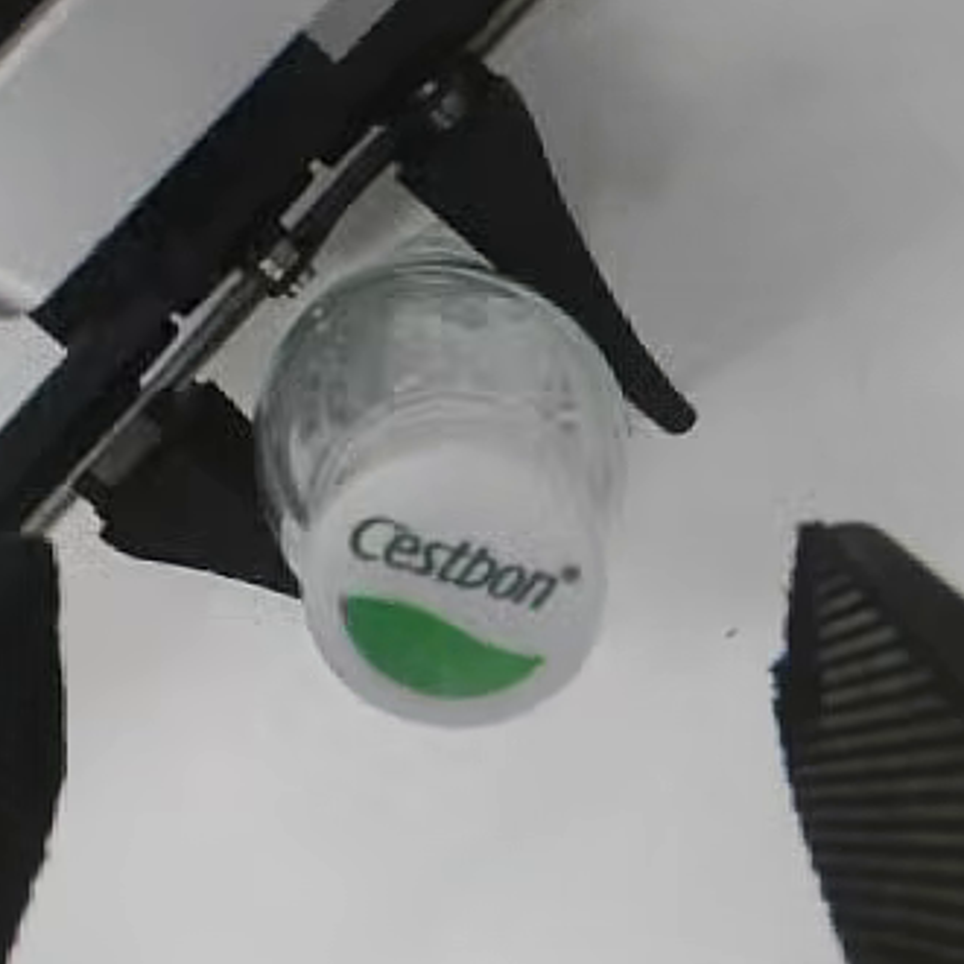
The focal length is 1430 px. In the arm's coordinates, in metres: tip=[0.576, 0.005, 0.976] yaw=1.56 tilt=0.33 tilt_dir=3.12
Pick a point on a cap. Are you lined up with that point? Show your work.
Cap: pixel (463, 597)
Where the gripper would land: (429, 571)
Offset right in the picture ≈ 0.003 m
Offset up in the picture ≈ -0.002 m
Picture right, in the arm's axes = (cos(yaw), sin(yaw)) = (cos(1.56), sin(1.56)) = (0.011, 1.000)
Picture up, in the arm's axes = (-sin(yaw), cos(yaw)) = (-1.000, 0.011)
Move = offset right × picture right + offset up × picture up = 0.003 × (0.011, 1.000) + (-0.002) × (-1.000, 0.011) = (0.002, 0.003) m
New position = tip + move = (0.576, 0.005) + (0.002, 0.003) = (0.578, 0.008) m
Length of the move = √(0.002² + 0.003²) = 0.004 m
Lined up (within 0.02 m)? 0.004 < 0.02, so yes
